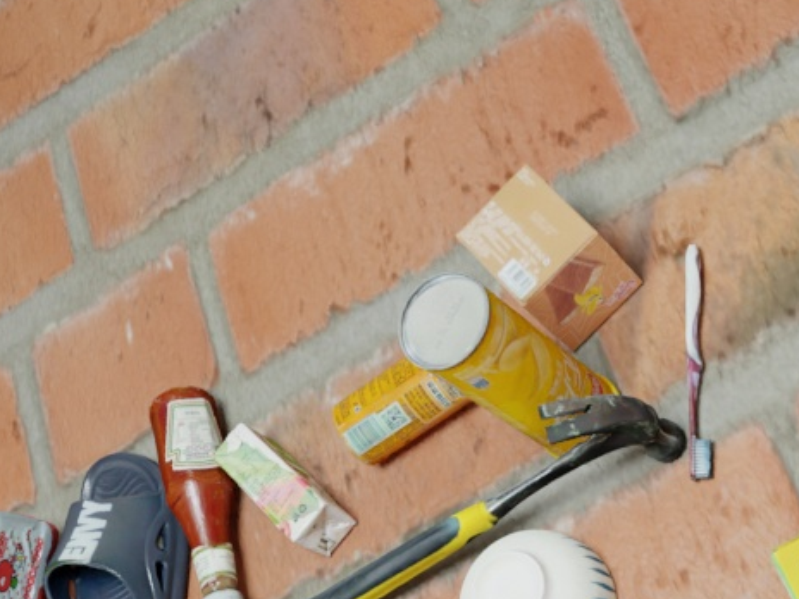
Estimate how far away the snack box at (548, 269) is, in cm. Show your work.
Edges: (489, 199), (609, 319)
Real size across the line of sight ≈ 12.8 cm
Size in the image = √((609 - 489)² + (319 - 199)²) = 170 px
Focal length ≈ 1580 px
Depth = focal length × real size / size in the image = 1580 × 12.8 / 170 = 119.0 cm
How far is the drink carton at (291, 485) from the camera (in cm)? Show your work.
Edges: (224, 438), (338, 546)
Real size across the line of sight ≈ 12.7 cm
Size in the image = √((338 - 224)² + (546 - 438)²) = 157 px
Depth = focal length × real size / size in the image = 1580 × 12.7 / 157 = 127.8 cm
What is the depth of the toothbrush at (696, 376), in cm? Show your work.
Edges: (688, 245), (702, 481)
Real size across the line of sight ≈ 17.4 cm
Size in the image = √((702 - 688)² + (481 - 245)²) = 236 px
Depth = focal length × real size / size in the image = 1580 × 17.4 / 236 = 116.5 cm
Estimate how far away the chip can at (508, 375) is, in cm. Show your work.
Edges: (400, 318), (573, 445)
Real size across the line of sight ≈ 15.1 cm
Size in the image = √((573 - 400)² + (445 - 318)²) = 215 px
Depth = focal length × real size / size in the image = 1580 × 15.1 / 215 = 111.0 cm
